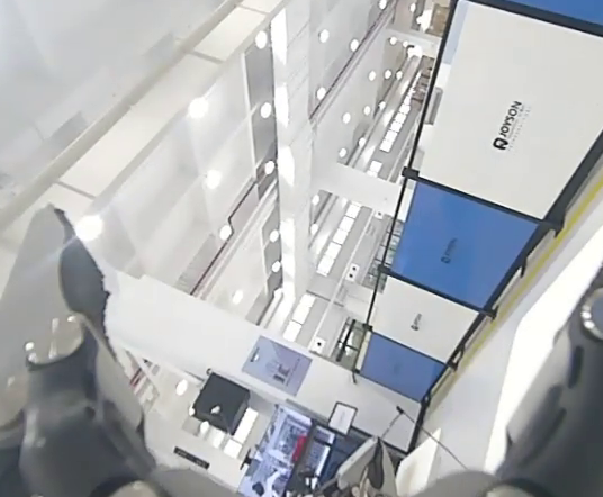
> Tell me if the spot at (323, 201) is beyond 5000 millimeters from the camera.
yes
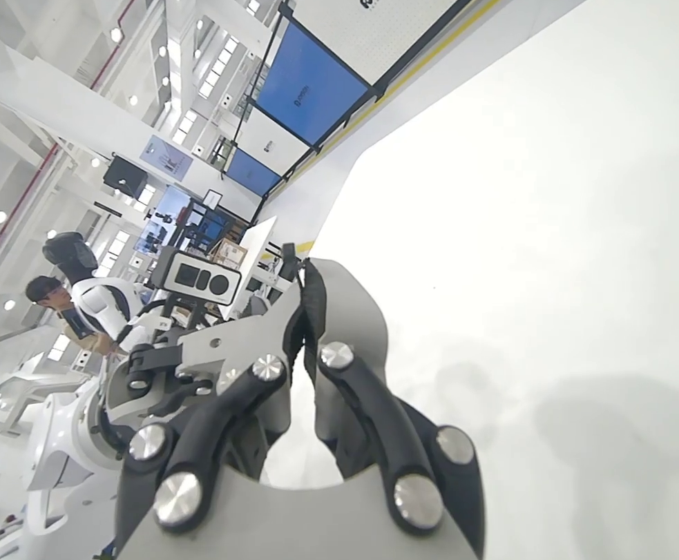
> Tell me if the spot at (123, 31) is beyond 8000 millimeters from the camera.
no
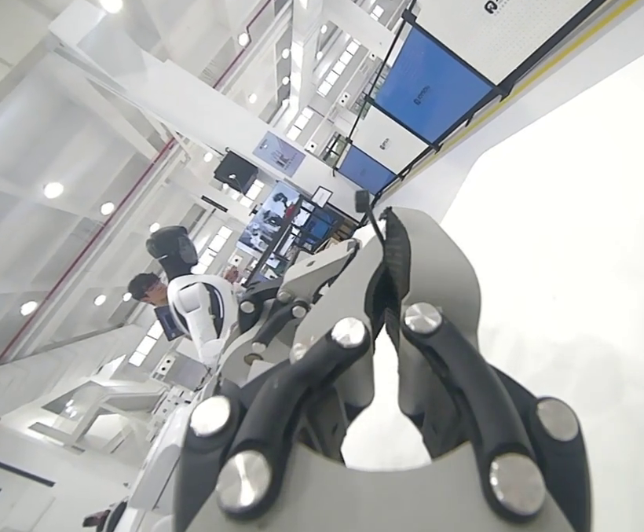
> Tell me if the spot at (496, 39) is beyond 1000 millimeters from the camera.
yes
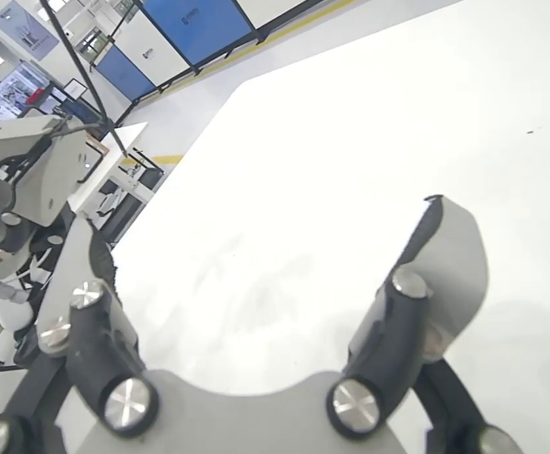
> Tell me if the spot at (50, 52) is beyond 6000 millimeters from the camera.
no
